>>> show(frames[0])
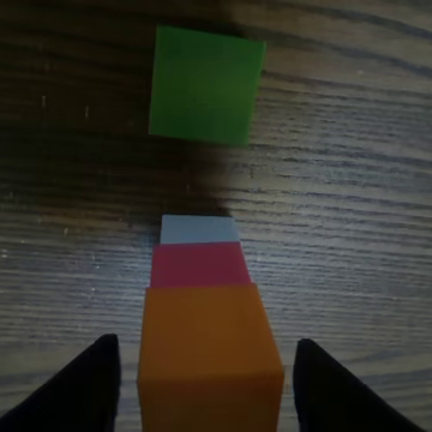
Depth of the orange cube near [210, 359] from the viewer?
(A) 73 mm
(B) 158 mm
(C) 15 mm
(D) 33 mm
(A)
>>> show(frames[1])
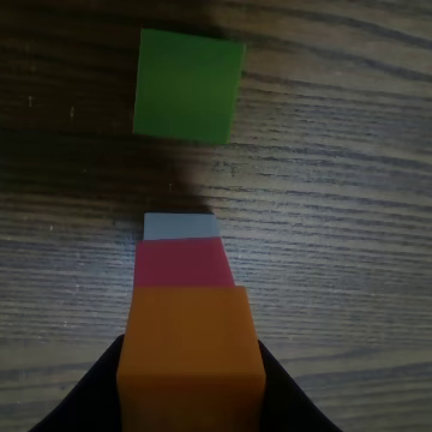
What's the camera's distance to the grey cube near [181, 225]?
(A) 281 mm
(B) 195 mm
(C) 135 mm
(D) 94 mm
(C)
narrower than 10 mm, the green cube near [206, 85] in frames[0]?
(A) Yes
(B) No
(B)
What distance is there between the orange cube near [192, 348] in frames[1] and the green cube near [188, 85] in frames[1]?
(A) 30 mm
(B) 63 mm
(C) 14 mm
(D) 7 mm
(B)
